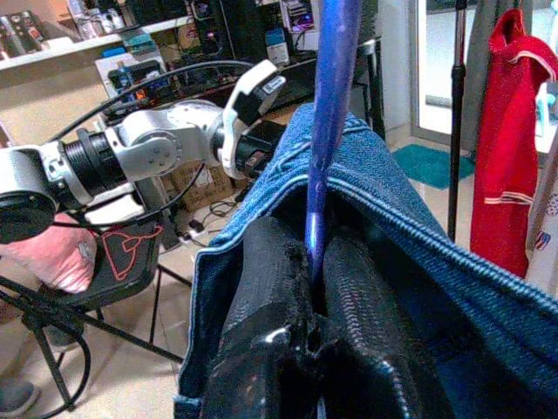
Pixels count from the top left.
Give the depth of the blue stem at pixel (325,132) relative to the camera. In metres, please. 0.073 m
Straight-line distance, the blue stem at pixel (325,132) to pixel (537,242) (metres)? 0.907 m
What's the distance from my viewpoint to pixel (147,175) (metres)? 0.369 m
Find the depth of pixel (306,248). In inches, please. 3.0 in
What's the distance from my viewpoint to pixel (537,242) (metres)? 0.776 m
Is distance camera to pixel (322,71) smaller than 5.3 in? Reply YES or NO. YES
